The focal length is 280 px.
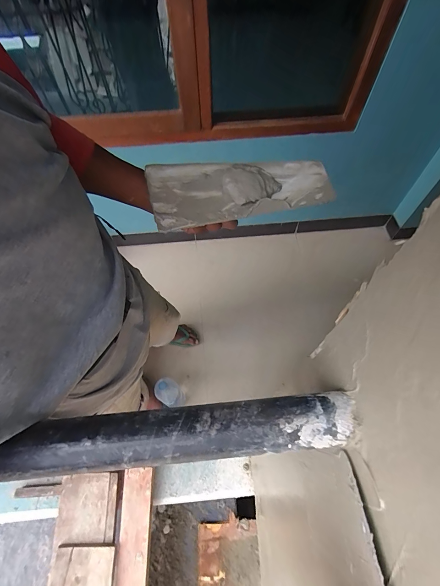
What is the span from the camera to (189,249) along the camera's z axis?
5.581 ft

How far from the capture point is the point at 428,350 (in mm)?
159

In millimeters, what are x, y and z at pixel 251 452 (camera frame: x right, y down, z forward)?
(26, 131, 234)

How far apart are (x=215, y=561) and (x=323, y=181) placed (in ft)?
4.510

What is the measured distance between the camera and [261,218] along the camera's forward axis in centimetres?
158.9

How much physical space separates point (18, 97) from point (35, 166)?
2.04 inches

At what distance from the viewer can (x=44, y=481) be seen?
1.027 metres

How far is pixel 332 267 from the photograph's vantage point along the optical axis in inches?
60.08

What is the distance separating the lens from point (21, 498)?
3.288 feet

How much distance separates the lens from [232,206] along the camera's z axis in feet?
1.394

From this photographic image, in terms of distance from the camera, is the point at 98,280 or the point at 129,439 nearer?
the point at 129,439

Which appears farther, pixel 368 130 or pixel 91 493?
pixel 368 130

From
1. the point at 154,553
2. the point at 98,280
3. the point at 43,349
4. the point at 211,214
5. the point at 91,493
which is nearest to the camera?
the point at 43,349

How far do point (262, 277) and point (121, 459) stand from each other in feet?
4.862

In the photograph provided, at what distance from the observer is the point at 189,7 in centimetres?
81.4

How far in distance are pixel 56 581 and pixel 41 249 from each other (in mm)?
1202

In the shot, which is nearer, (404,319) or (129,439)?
(404,319)

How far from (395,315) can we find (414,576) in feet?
0.532

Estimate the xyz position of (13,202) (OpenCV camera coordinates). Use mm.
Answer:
(-148, -65, 203)

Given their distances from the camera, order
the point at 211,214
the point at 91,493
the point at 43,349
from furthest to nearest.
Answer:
the point at 91,493 > the point at 211,214 > the point at 43,349

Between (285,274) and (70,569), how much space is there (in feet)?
4.902

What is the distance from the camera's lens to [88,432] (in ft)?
0.773

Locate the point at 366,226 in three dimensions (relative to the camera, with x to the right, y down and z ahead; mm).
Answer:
(877, -397, 1697)
